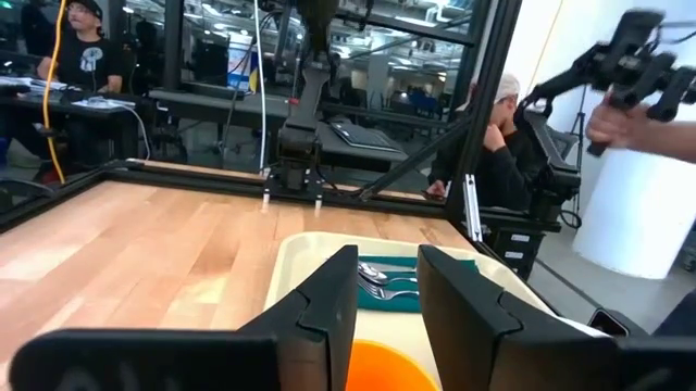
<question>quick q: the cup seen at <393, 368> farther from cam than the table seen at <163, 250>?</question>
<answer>No.</answer>
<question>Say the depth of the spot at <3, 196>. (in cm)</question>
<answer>51.7 centimeters from the camera.</answer>
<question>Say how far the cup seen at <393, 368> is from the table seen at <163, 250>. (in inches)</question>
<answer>Close to 15.0 inches.</answer>
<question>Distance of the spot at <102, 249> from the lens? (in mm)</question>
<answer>It's 458 millimeters away.</answer>
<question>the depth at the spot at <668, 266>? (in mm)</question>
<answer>Close to 2600 millimeters.</answer>
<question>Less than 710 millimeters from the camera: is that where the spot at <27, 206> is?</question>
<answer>Yes.</answer>
